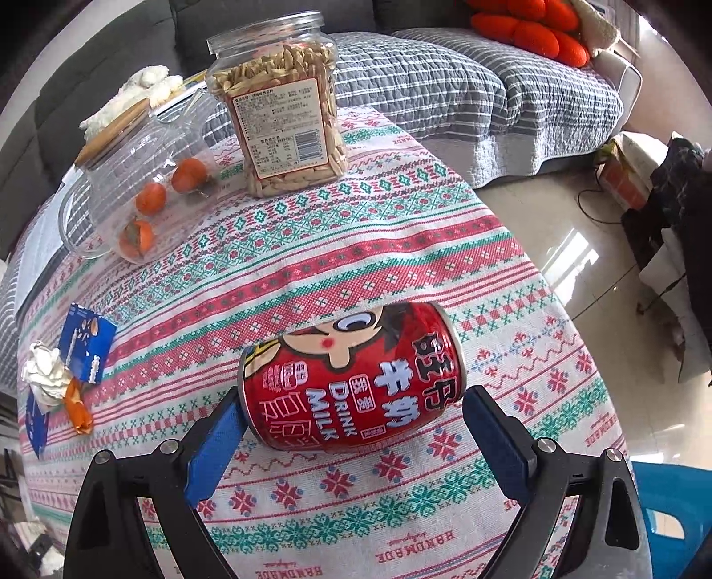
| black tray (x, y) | Not visible |
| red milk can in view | 1 |
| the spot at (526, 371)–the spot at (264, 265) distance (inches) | 7.1 |
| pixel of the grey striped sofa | (467, 88) |
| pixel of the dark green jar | Dark green jar not visible |
